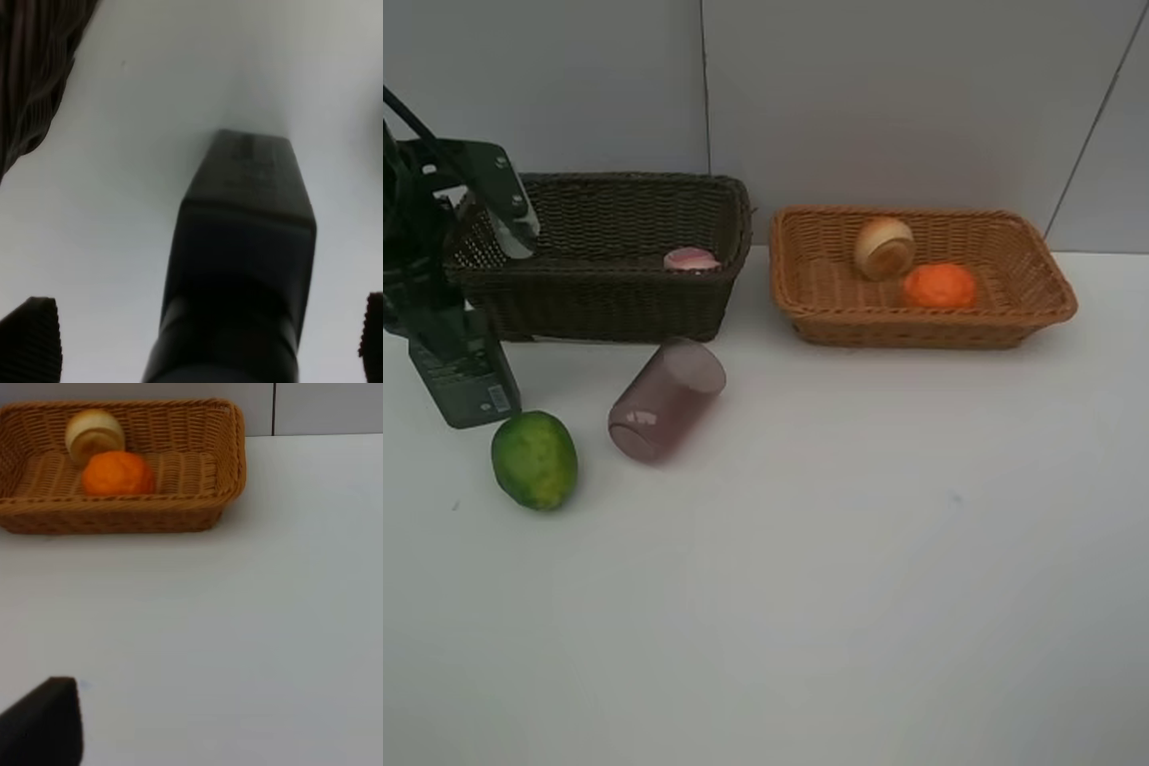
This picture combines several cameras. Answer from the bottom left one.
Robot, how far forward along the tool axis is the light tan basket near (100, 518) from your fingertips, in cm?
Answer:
39
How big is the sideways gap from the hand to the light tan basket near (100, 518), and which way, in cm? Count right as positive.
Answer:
-14
